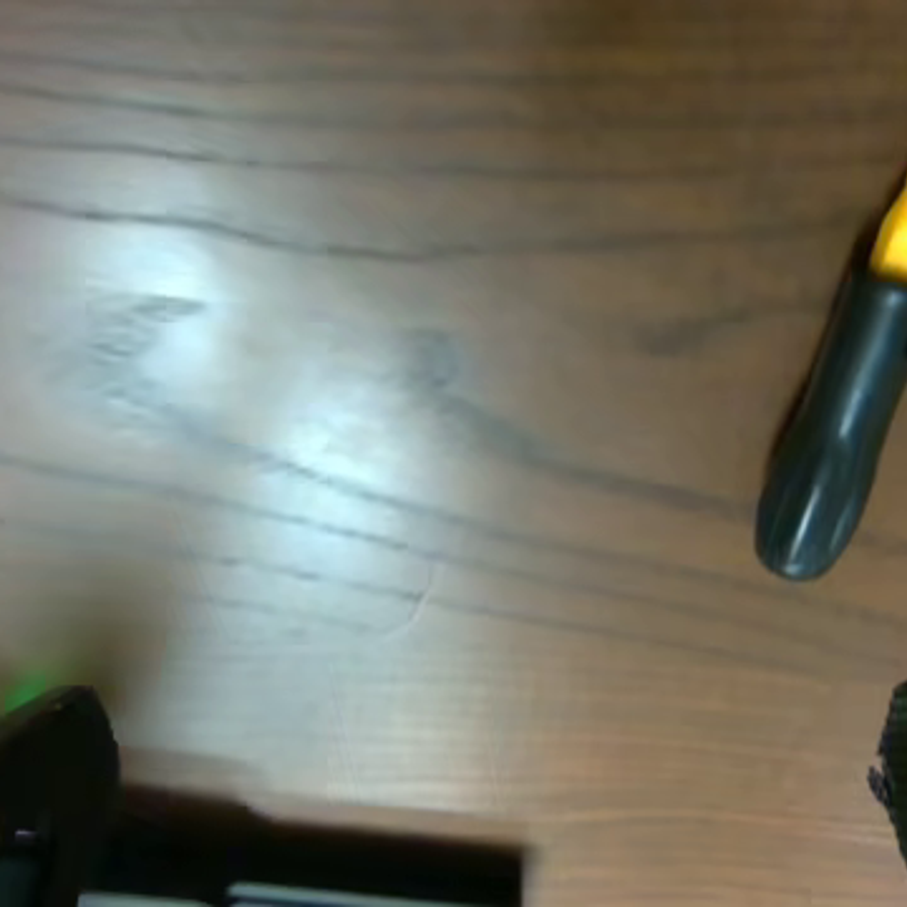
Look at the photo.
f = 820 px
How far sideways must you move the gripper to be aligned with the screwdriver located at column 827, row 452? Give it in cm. 7.3 cm to the right
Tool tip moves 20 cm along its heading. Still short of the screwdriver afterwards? no
